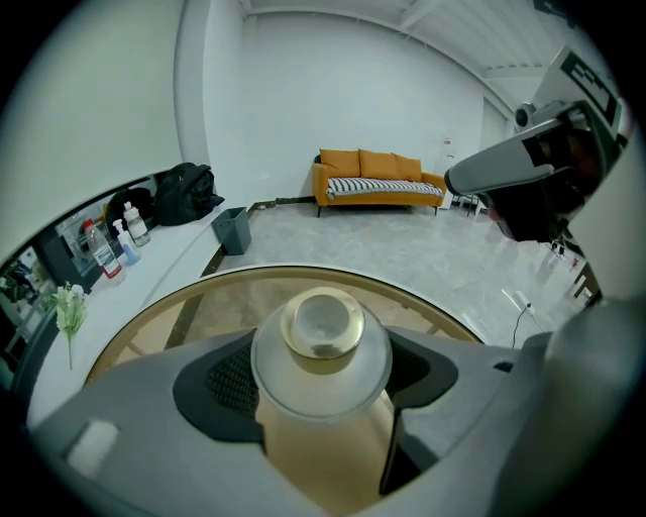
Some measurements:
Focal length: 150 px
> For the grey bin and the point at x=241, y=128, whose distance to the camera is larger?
Comparing how far the grey bin and the point at x=241, y=128 are from the camera, the farther is the point at x=241, y=128.
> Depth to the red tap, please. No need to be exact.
There isn't a red tap in this view.
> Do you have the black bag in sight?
yes
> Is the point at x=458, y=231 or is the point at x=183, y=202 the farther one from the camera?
Checking the point at x=458, y=231 against the point at x=183, y=202, the farther from the camera turns out to be the point at x=458, y=231.
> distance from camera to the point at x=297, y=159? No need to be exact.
The point at x=297, y=159 has a depth from the camera of 1.8m.
